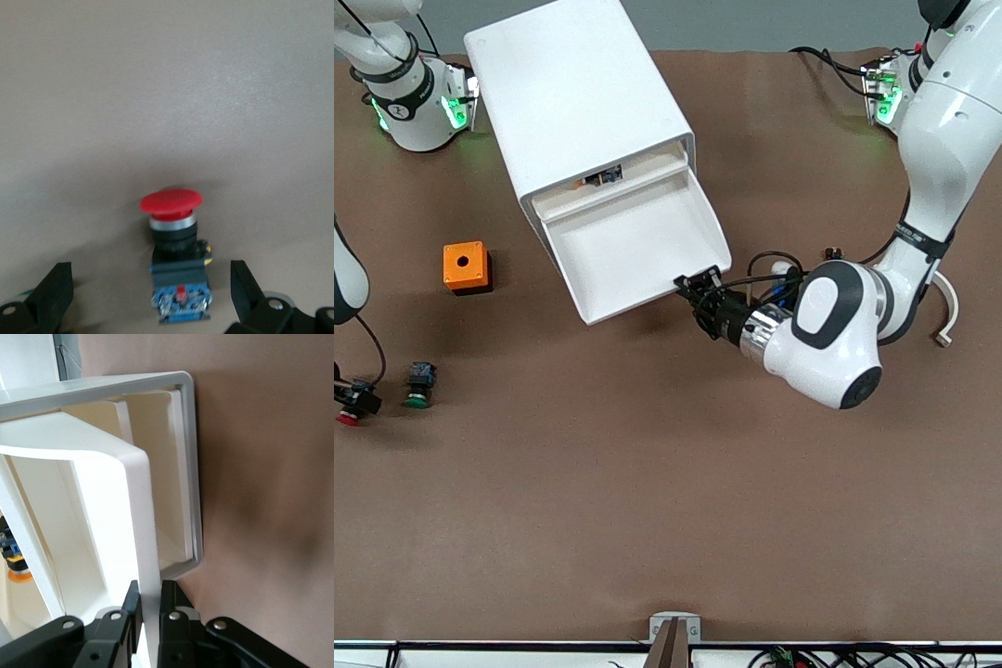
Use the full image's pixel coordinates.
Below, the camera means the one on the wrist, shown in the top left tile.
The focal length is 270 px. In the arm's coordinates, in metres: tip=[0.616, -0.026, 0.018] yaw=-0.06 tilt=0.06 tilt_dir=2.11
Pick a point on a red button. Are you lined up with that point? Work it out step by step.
Red button: pixel (178, 268)
Going straight down, the gripper lands at: (152, 263)
Gap right in the image: about 0.017 m
Gap up in the image: about -0.002 m
Image right, in the arm's axes = (cos(yaw), sin(yaw)) = (cos(-0.06), sin(-0.06)) = (0.998, -0.060)
Image up, in the arm's axes = (-sin(yaw), cos(yaw)) = (0.060, 0.998)
Move = gap right * image right + gap up * image up = 0.017 * (0.998, -0.060) + (-0.002) * (0.060, 0.998) = (0.017, -0.003) m
Goal = tip + move = (0.616, -0.026) + (0.017, -0.003) = (0.633, -0.029) m
Length of the move = sqrt(0.017^2 + (-0.003)^2) = 0.017 m
Lined up (within 0.02 m)? 0.017 < 0.02, so yes
